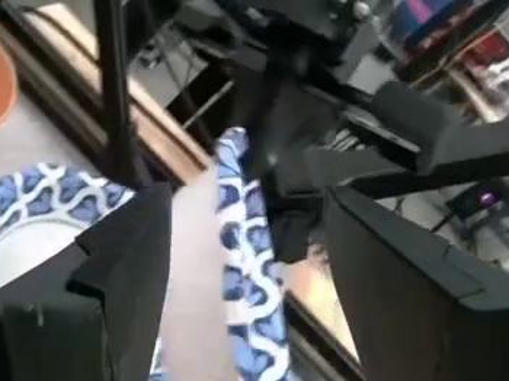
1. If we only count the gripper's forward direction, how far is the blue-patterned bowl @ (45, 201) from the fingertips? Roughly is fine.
That'd be 0.22 m.
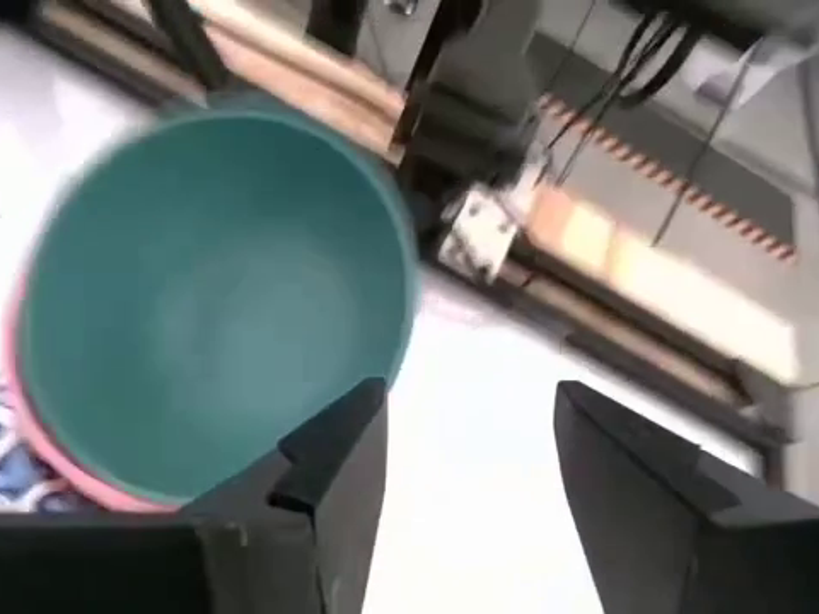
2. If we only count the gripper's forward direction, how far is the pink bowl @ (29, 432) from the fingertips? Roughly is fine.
That'd be 0.07 m.
